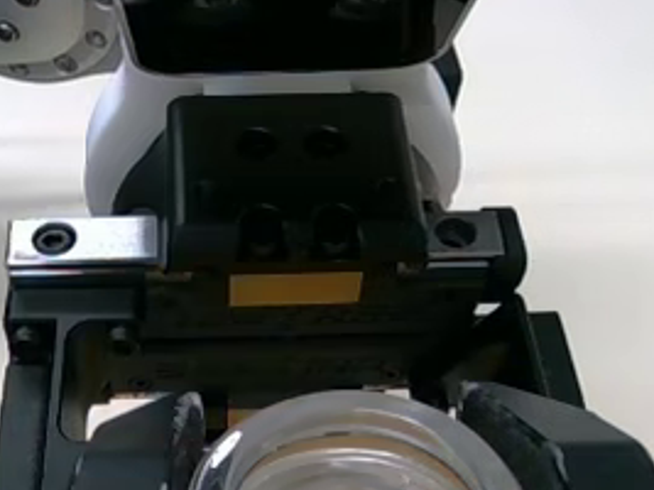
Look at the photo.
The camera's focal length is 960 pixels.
Say the depth of the spot at pixel (324, 417).
Answer:
around 8.8 cm
How much distance separates the camera from the spot at pixel (42, 295)?
Answer:
around 13.1 cm
What's the camera depth reading for the spot at pixel (282, 248)?
Answer:
around 12.8 cm
Please tell me whether the spot at pixel (527, 429) or the spot at pixel (69, 314) is farther from the camera.
Answer:
the spot at pixel (69, 314)
Camera-to-spot at pixel (60, 248) range?
Answer:
around 13.1 cm
Estimate how far the spot at pixel (69, 314) lies from the spot at pixel (282, 248) in the physical scene.
Answer:
around 3.1 cm
How far does the camera sit from the spot at pixel (439, 305)?
Answer:
around 14.1 cm
